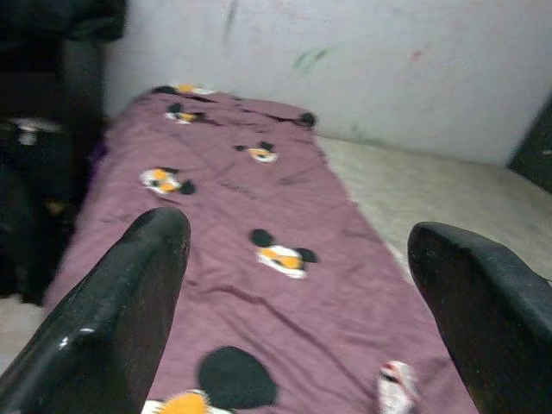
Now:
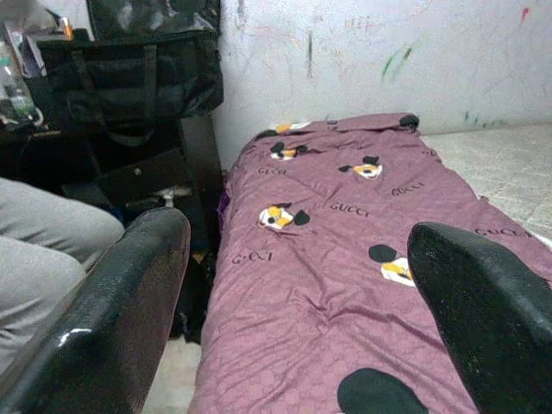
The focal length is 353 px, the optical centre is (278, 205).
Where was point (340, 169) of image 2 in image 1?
[235, 147]
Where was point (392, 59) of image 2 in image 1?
[306, 55]
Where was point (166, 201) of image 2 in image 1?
[24, 132]
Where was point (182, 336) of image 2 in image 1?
[16, 296]
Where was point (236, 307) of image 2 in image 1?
hidden
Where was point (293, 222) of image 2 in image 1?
[178, 190]
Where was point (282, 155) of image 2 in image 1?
[178, 117]
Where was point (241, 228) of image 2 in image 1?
[119, 184]
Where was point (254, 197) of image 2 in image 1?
[139, 154]
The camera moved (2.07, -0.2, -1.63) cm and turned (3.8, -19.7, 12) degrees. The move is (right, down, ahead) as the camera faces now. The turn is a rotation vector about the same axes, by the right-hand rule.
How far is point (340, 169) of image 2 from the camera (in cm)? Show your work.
In image 1: (235, 147)
Lens distortion: small
With the camera's turn undone = (235, 147) rotated by (-3.8, 19.7, -12) degrees = (348, 168)
Parallax in x = 348 − 340 = 8 px, too small to triangulate
Estimated depth ≈ 106.0 cm
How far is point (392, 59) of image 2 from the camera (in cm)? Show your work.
In image 1: (306, 55)
Lens distortion: small
With the camera's turn undone = (306, 55) rotated by (-3.8, 19.7, -12) degrees = (401, 56)
Parallax in x = 401 − 392 = 9 px, too small to triangulate
Estimated depth ≈ 126.1 cm
